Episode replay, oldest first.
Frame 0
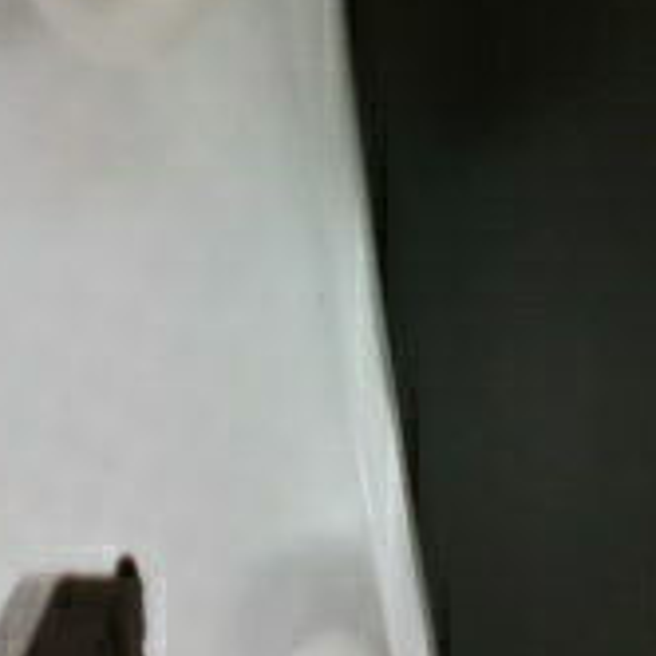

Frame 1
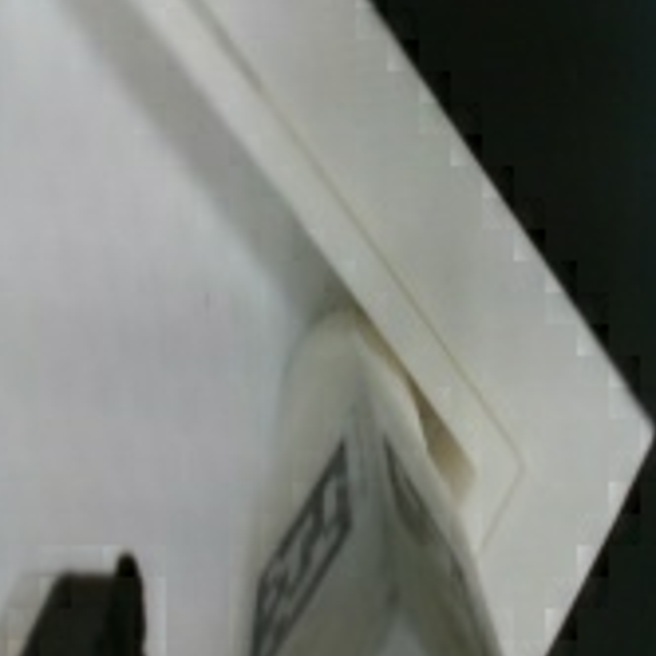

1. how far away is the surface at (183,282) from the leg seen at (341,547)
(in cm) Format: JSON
{"value_cm": 8.0}
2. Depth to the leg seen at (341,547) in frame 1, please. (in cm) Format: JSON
{"value_cm": 8.3}
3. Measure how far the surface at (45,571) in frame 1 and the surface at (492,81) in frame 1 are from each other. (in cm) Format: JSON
{"value_cm": 12.9}
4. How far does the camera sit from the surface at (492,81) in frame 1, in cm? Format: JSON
{"value_cm": 14.5}
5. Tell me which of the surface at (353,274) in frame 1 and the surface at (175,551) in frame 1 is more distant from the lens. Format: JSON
{"value": "surface at (175,551) in frame 1"}
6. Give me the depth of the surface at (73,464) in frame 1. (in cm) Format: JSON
{"value_cm": 15.7}
